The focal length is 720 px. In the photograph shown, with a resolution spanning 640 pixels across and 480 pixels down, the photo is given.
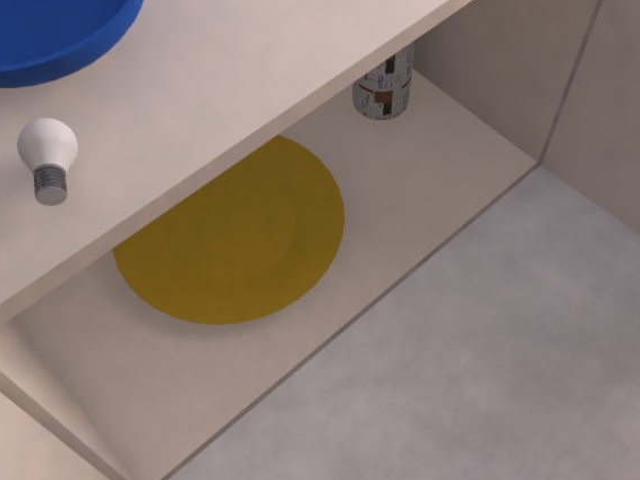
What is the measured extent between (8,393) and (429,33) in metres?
0.478

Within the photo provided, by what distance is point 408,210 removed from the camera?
61.4cm

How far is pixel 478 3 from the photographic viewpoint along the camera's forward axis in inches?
22.55

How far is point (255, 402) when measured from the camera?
1.759 feet

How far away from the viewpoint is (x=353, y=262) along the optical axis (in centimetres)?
58.9

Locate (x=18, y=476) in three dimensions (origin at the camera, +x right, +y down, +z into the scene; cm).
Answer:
(-11.0, 8.7, 26.7)

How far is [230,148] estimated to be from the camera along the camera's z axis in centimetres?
30.7

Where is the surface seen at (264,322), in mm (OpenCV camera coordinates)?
(-43, 64, 564)

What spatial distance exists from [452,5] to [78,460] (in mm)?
304

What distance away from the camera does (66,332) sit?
56.6 centimetres

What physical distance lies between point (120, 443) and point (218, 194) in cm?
22.0

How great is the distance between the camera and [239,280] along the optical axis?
22.83 inches

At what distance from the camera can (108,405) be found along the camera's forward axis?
1.752 ft

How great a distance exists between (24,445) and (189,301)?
0.883 ft

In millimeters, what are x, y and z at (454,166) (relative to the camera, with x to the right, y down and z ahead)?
(120, -65, 636)

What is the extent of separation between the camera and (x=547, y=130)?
599 millimetres
